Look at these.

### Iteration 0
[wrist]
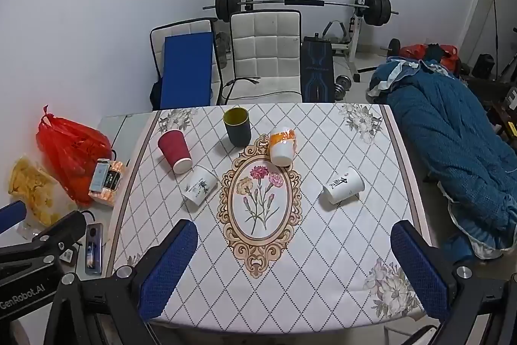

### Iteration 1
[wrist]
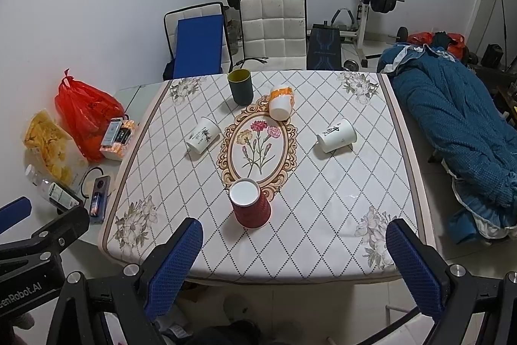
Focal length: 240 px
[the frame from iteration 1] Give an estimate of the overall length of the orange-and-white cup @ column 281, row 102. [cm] 10.4 centimeters.
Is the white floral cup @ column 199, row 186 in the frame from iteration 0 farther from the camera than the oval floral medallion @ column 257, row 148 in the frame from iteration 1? No.
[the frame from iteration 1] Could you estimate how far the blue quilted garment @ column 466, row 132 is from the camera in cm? 108.0 centimeters.
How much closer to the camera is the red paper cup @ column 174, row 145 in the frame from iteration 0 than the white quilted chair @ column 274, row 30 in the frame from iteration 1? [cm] 70.5 centimeters.
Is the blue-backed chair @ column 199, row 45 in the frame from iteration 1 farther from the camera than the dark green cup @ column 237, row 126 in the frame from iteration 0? Yes.
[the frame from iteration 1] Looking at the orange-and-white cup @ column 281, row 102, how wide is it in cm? 7.4 centimeters.
